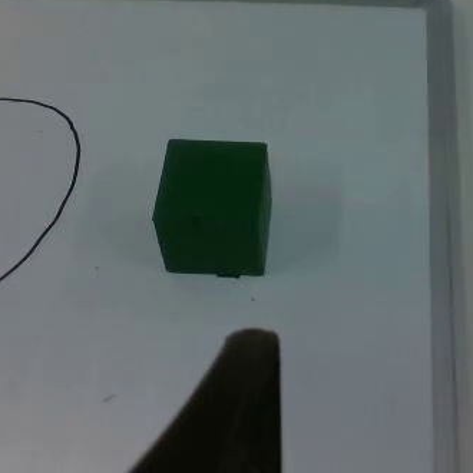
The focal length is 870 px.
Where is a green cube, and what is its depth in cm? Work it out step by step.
Position in the image: (214, 207)
Opposite edges: (209, 273), (215, 140)
Apparent span = √((215 - 209)² + (273 - 140)²) = 133 px
Actual span ≈ 6.6 cm
Depth = focal length × actual span / apparent span = 870 × 6.6 / 133 = 43.2 cm
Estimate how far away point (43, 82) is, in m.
0.532
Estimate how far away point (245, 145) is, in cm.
42.8
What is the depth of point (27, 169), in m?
0.489
